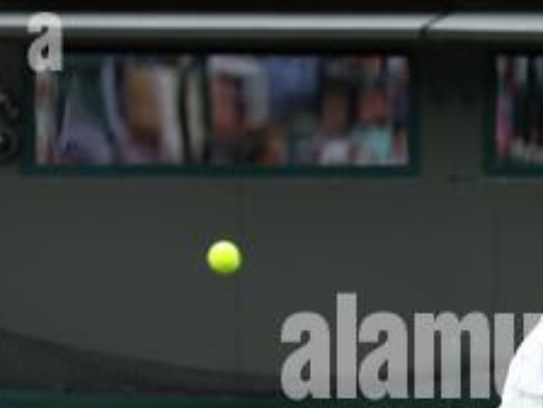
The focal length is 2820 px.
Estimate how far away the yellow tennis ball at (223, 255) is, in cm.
1690.6
